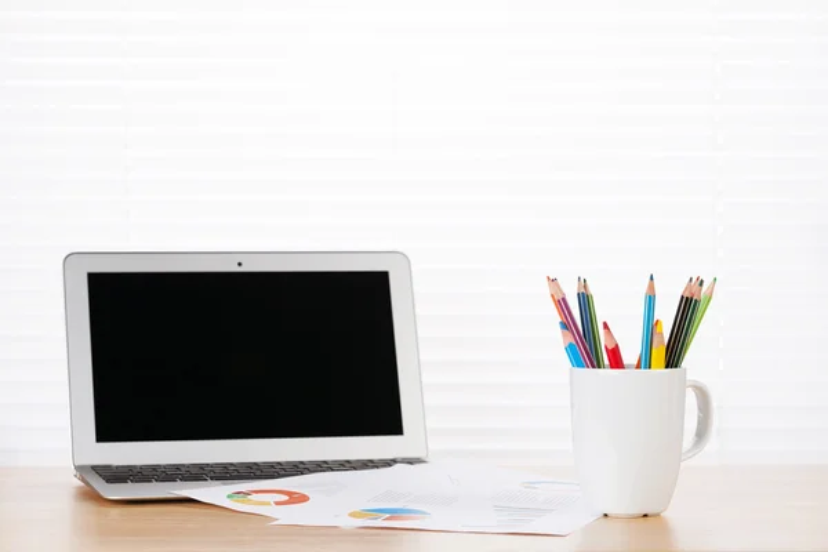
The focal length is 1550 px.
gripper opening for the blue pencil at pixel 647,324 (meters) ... 0.006
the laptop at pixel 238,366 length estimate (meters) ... 0.322
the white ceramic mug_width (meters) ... 0.098
